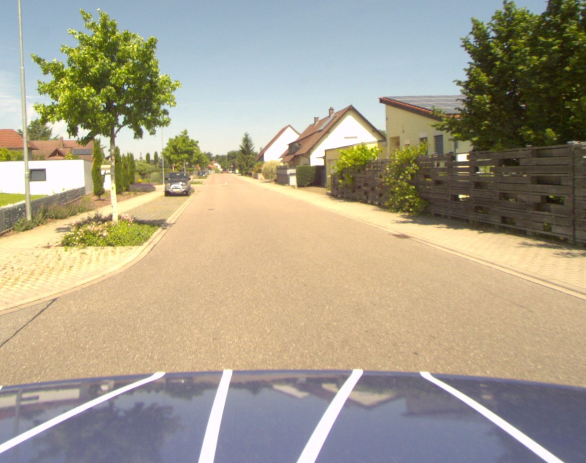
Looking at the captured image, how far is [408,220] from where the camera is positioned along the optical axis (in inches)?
501

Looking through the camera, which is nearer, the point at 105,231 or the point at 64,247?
the point at 64,247

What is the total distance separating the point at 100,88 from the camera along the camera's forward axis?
8012 millimetres

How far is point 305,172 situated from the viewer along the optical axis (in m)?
32.0

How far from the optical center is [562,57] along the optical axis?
25.9ft

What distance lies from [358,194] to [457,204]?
23.3 feet

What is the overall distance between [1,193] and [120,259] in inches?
717

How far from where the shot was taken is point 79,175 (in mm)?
24278

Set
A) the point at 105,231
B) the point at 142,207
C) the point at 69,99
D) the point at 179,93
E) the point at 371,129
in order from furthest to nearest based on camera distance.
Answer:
the point at 371,129 > the point at 142,207 > the point at 179,93 > the point at 105,231 > the point at 69,99

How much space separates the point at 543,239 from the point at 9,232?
12080 mm

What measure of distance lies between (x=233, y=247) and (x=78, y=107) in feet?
14.8

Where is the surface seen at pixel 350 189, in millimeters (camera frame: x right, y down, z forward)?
(2496, -2056, 18836)

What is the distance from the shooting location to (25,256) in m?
7.38

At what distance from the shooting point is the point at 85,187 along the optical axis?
24526 mm

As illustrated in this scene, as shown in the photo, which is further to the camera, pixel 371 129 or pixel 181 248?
pixel 371 129

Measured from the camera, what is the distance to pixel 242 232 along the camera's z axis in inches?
416

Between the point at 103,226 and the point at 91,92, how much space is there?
3.50 m

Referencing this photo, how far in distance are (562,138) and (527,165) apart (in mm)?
785

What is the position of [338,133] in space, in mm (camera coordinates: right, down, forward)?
(4619, -10945, 43008)

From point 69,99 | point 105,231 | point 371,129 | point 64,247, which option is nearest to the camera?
point 69,99

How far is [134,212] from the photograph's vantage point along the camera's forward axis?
1537cm

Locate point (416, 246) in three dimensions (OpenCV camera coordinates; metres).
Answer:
(2.55, 0.27, 9.01)
